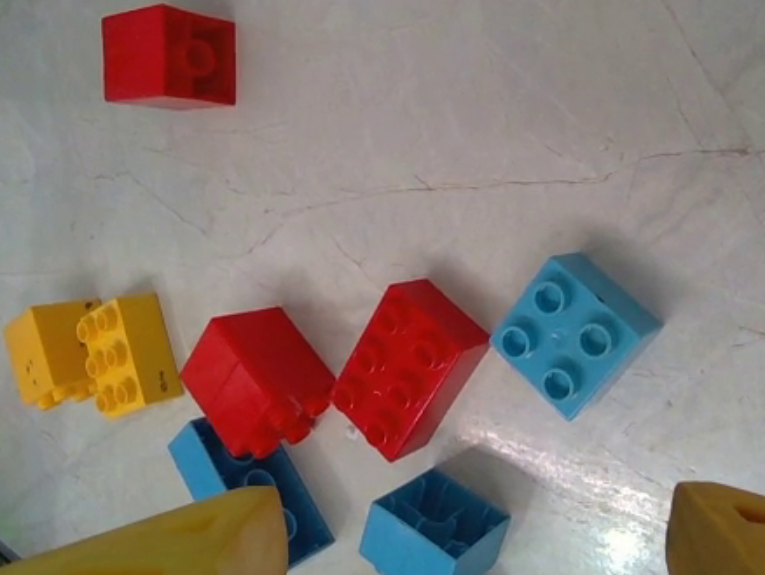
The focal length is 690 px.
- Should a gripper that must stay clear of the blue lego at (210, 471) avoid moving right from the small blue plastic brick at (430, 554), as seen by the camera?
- no
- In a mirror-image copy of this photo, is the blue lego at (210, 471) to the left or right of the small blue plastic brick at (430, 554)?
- right
